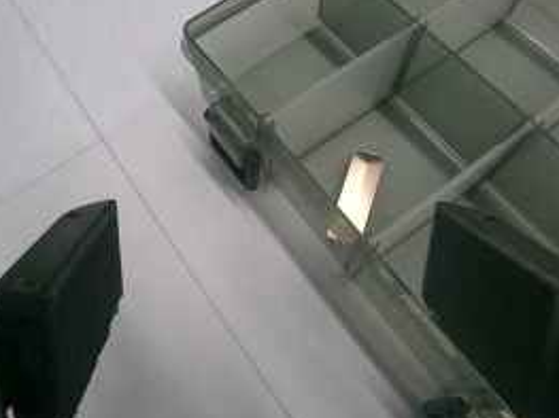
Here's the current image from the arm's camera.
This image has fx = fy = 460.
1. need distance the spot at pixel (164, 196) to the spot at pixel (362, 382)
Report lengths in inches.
3.9 inches
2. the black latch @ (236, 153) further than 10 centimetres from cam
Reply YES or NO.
YES
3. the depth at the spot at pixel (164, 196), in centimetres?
17.9 centimetres
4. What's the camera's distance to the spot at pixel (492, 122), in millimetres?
159 millimetres
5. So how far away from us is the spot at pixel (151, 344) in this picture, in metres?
0.160 metres
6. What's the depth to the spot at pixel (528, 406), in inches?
3.0 inches
